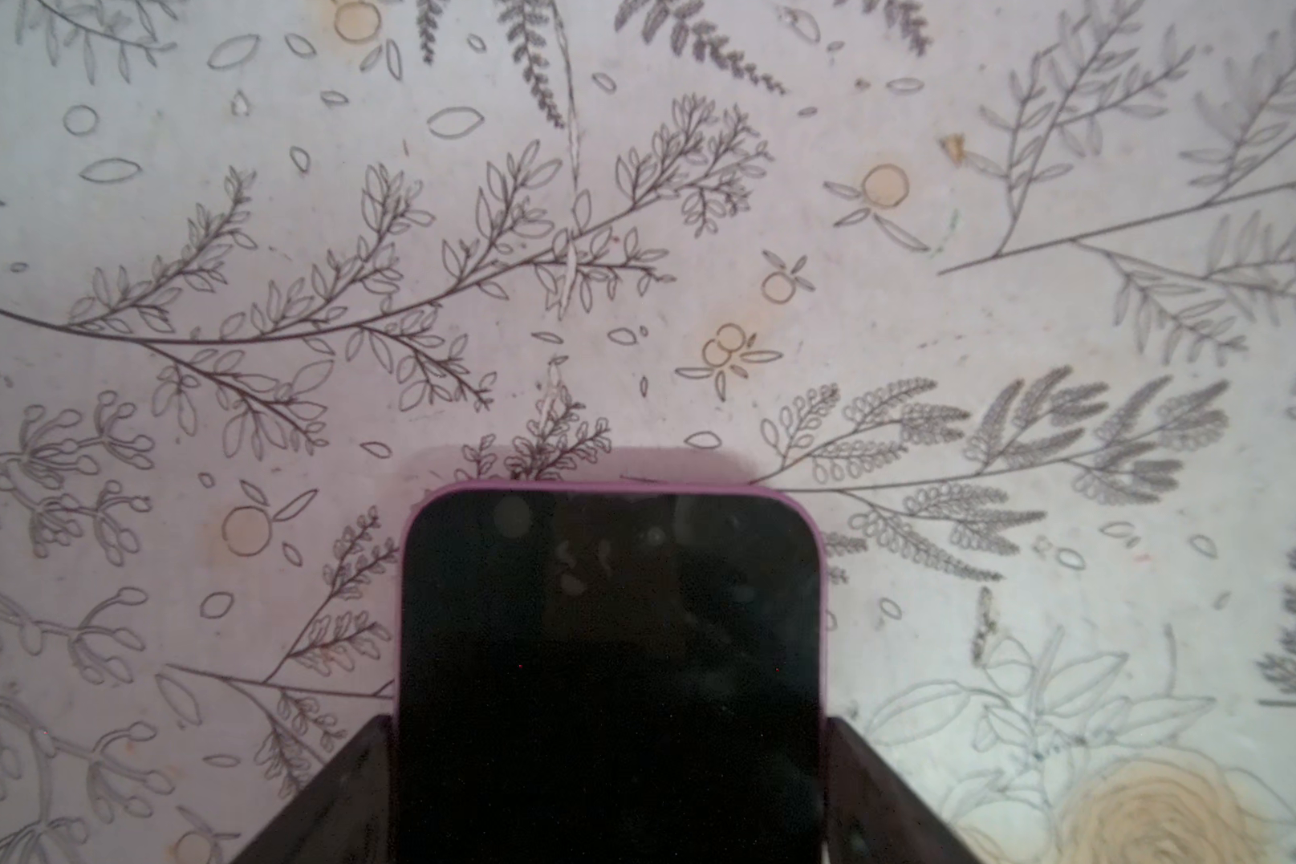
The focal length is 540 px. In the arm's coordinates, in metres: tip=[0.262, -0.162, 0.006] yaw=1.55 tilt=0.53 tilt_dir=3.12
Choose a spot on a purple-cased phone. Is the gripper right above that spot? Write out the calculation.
Purple-cased phone: at (612, 600)
Going straight down, the gripper lands at: (605, 749)
Offset right in the picture ~ 0.000 m
Offset up in the picture ~ 0.026 m
Picture right, in the arm's axes = (cos(yaw), sin(yaw)) = (cos(1.55), sin(1.55)) = (0.021, 1.000)
Picture up, in the arm's axes = (-sin(yaw), cos(yaw)) = (-1.000, 0.021)
Move = offset right * picture right + offset up * picture up = 0.000 * (0.021, 1.000) + 0.026 * (-1.000, 0.021) = (-0.026, 0.001) m
Goal = tip + move = (0.262, -0.162) + (-0.026, 0.001) = (0.236, -0.161) m
Length of the move = sqrt((-0.026)**2 + 0.001**2) = 0.026 m
Lined up (within 0.02 m)? 0.026 >= 0.02, so no
